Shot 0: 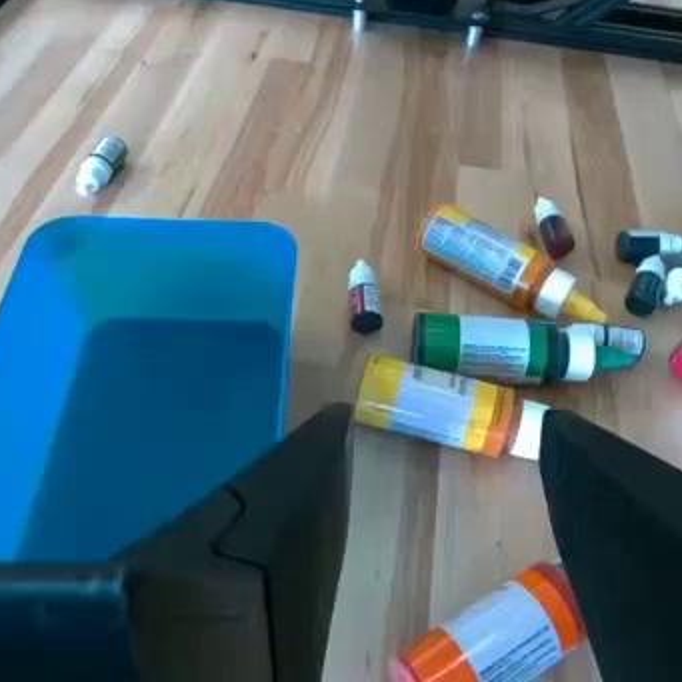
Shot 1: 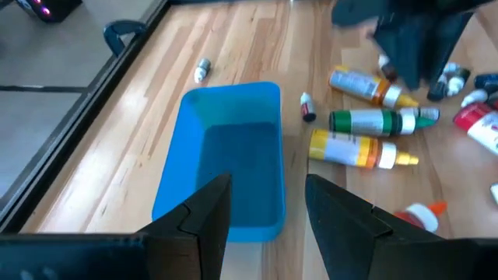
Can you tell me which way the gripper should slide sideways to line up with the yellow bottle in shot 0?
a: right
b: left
a
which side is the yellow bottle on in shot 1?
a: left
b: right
b
